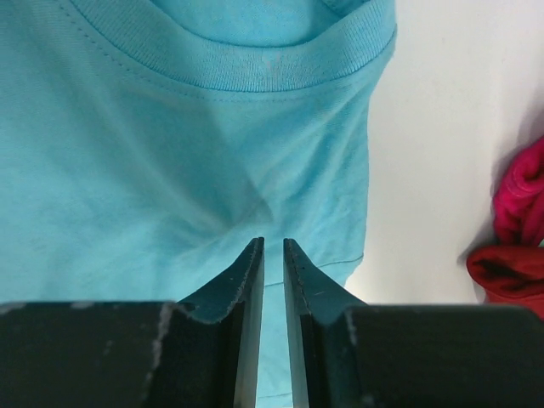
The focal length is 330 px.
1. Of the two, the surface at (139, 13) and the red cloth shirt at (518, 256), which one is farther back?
the red cloth shirt at (518, 256)
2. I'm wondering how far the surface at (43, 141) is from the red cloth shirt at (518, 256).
approximately 26.0 cm
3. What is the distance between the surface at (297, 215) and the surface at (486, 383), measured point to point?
approximately 13.1 cm
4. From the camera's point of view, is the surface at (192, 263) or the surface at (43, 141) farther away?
the surface at (192, 263)
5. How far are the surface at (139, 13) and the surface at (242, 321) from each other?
approximately 9.7 cm
